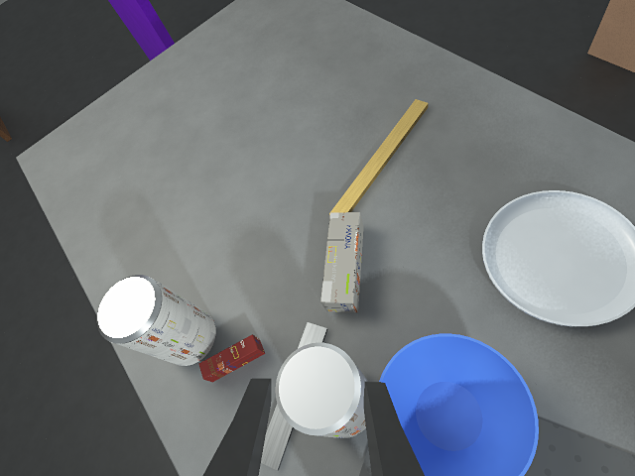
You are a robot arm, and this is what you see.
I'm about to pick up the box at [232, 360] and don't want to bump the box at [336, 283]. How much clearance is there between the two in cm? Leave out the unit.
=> 8
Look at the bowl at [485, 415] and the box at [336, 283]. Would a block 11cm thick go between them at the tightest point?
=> No.
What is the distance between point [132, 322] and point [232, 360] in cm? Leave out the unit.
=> 11
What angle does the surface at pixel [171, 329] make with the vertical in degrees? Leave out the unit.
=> 0
